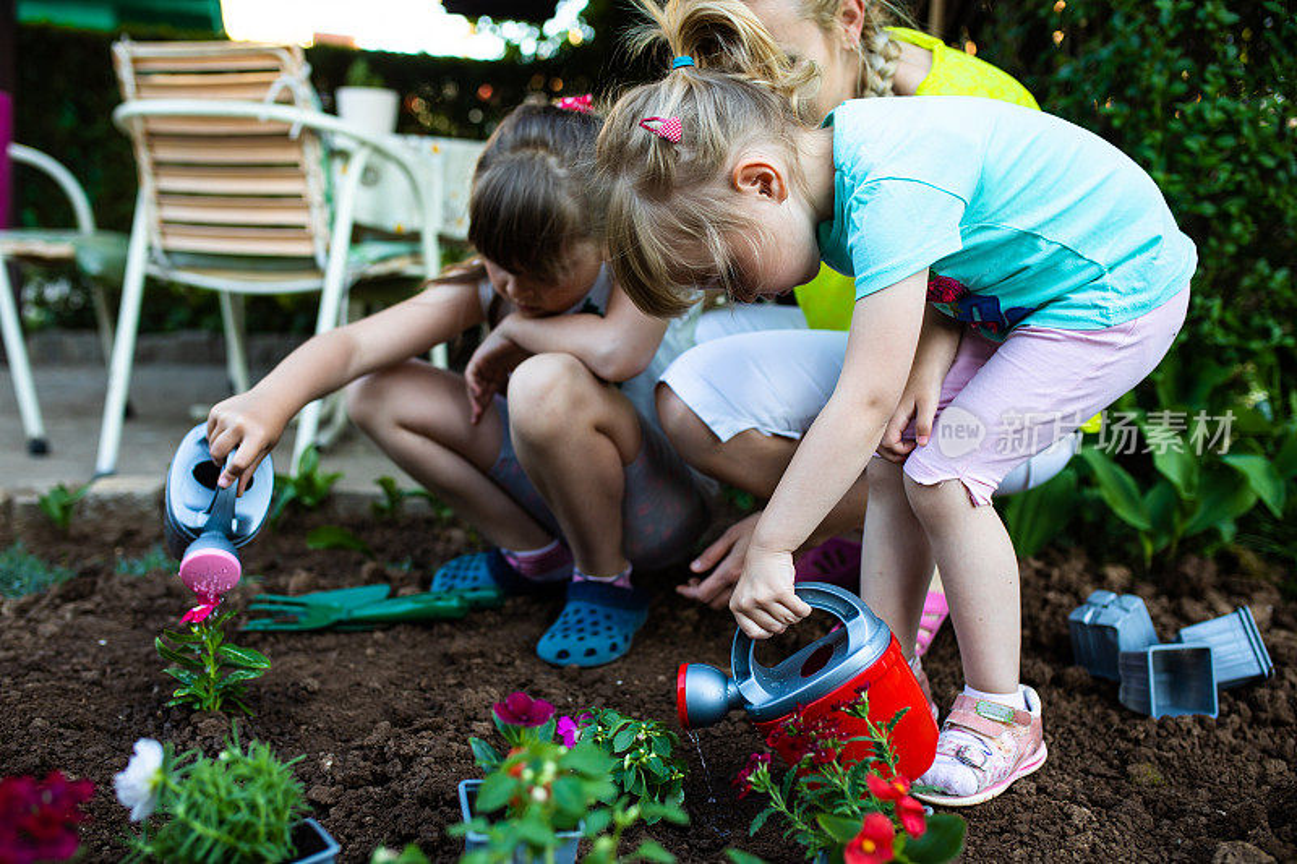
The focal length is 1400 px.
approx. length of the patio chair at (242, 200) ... 72.9cm
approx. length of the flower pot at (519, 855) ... 9.4cm
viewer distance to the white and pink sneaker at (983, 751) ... 129.1cm
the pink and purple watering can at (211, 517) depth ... 135.1cm
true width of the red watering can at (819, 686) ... 15.1cm
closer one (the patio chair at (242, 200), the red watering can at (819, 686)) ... the red watering can
